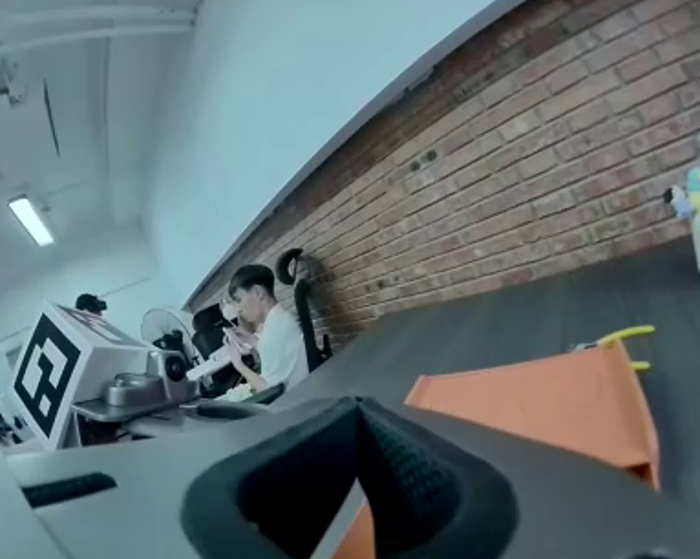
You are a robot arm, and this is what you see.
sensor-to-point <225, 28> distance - 101.0 centimeters
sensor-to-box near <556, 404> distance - 19.9 centimeters
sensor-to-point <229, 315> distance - 212.9 centimeters
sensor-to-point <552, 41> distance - 45.3 centimeters
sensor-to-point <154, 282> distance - 390.5 centimeters
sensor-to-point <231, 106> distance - 120.5 centimeters
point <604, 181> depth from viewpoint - 52.2 centimeters
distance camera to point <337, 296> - 141.0 centimeters
